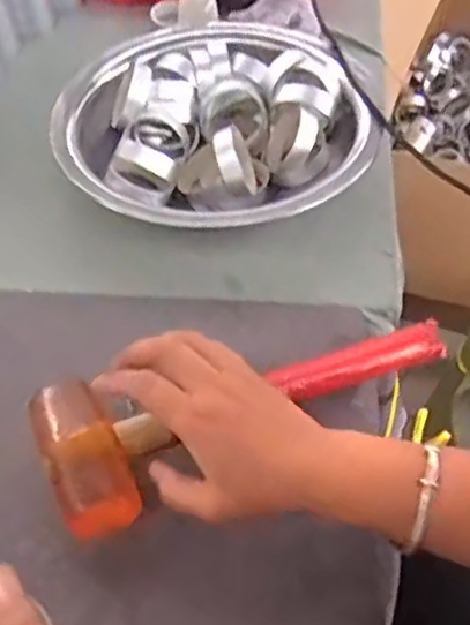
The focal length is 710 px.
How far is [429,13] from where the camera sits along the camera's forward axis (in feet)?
4.69

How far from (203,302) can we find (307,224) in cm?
12.5

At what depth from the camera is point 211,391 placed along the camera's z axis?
44.0cm

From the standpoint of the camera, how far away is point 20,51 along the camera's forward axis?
861 millimetres

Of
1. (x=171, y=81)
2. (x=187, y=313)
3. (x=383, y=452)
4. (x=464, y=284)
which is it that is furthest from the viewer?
(x=464, y=284)

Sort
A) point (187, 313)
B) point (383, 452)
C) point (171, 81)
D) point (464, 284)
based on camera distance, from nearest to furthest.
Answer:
point (383, 452) < point (187, 313) < point (171, 81) < point (464, 284)

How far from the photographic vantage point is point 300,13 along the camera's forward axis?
860mm

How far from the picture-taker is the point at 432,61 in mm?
1524

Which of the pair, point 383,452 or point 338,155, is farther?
point 338,155

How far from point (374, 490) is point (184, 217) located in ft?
0.94

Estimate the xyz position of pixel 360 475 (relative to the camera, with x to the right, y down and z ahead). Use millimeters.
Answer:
(77, 100, 426)

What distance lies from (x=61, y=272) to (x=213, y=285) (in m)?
0.24

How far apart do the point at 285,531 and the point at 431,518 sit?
10.7 centimetres

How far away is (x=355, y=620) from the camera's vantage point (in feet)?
1.46

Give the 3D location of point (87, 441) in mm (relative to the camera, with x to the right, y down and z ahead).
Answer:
(-101, 88, 471)

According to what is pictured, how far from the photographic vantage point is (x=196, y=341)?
0.46 m

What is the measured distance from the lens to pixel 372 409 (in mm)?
597

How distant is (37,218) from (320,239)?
333 millimetres

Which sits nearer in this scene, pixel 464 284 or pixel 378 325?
pixel 378 325

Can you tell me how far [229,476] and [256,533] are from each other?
8.0cm

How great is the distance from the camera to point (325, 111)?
0.70 m

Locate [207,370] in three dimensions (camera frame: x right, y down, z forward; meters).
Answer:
(-0.018, 0.038, 0.448)

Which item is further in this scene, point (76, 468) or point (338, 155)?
point (338, 155)
